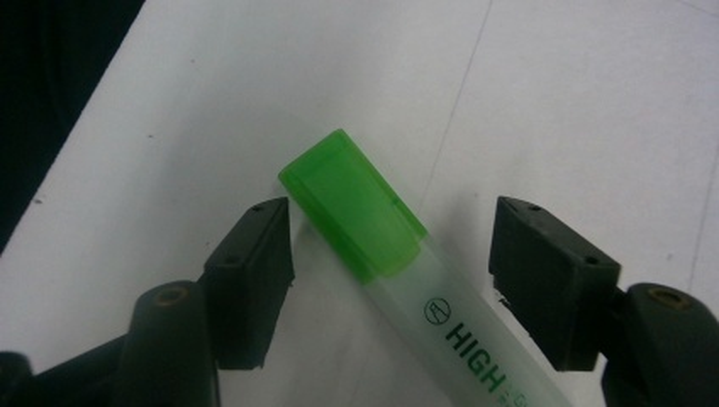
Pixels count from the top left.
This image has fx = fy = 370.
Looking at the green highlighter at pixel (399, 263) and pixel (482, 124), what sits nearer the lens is the green highlighter at pixel (399, 263).
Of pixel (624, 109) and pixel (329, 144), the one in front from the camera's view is pixel (329, 144).
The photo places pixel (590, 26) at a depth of 0.132 m.
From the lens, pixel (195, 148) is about 0.118 m away.
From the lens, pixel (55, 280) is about 0.109 m away.
